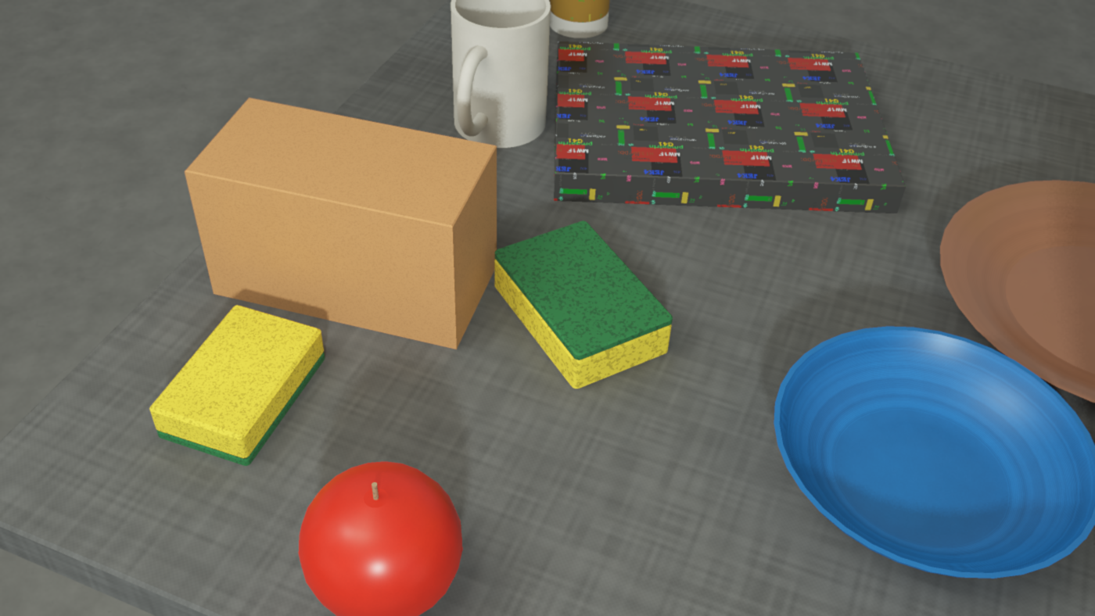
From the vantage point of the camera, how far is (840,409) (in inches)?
25.67

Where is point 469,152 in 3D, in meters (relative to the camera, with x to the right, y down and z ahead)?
(-0.047, -0.094, 0.671)

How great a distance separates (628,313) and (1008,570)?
0.25 meters

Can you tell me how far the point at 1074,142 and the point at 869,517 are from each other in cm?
43.8

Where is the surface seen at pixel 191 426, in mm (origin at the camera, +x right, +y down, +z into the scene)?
(-196, 65, 610)

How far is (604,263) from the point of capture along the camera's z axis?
0.70 m

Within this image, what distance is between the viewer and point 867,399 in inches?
25.97

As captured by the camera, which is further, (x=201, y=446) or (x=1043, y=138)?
(x=1043, y=138)

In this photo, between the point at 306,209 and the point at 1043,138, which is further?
the point at 1043,138

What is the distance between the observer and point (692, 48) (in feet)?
2.99

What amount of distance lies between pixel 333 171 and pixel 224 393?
143mm

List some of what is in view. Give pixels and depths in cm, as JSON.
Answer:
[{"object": "box", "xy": [348, 220], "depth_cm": 63.9}]

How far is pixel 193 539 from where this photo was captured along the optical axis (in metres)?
0.58

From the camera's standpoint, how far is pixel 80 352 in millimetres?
1608

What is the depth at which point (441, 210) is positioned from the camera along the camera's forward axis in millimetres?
630

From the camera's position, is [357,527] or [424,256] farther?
[424,256]

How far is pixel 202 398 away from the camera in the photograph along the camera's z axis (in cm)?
61.9

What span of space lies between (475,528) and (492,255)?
20.3 cm
